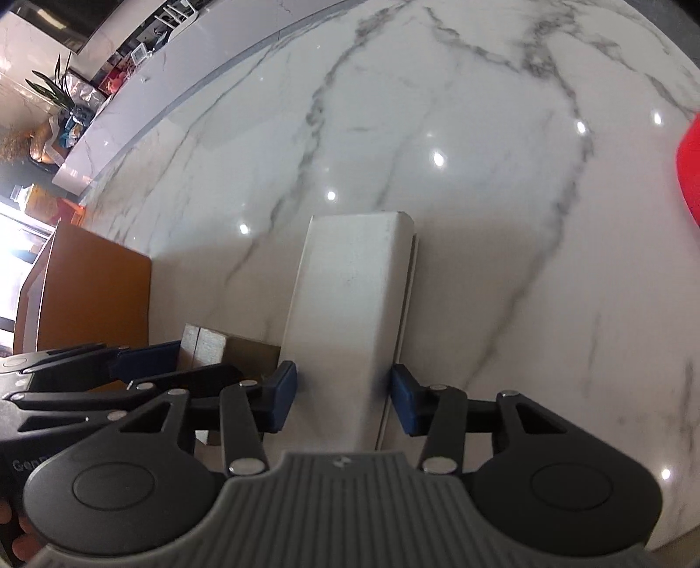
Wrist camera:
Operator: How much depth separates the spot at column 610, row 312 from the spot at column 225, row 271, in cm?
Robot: The spot at column 225, row 271 is more remote from the camera than the spot at column 610, row 312 by 12 cm.
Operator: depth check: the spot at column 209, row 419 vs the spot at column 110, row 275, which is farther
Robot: From the camera's viewpoint, the farther of the spot at column 209, row 419 and the spot at column 110, row 275 is the spot at column 110, row 275.
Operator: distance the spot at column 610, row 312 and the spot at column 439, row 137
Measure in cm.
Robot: The segment joining the spot at column 610, row 312 and the spot at column 439, row 137 has a length of 15 cm.
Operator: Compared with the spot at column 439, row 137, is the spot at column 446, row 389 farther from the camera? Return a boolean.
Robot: false
